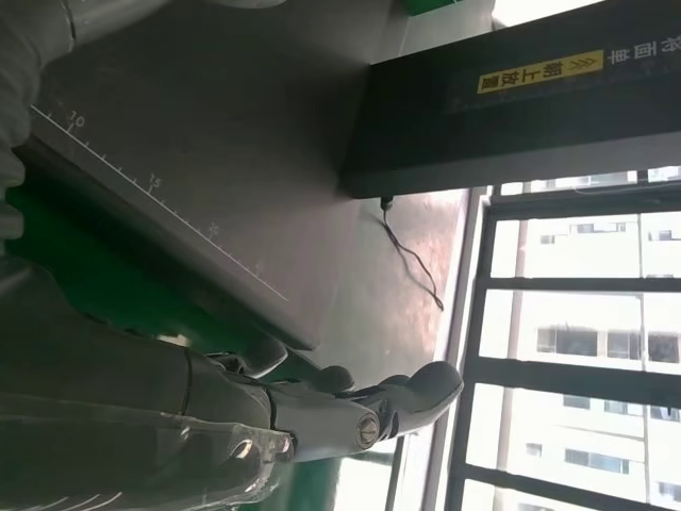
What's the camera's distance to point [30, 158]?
8.1 inches
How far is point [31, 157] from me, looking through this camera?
8.1 inches
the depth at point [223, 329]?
13.9 inches
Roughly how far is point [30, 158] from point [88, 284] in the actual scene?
3.4 inches
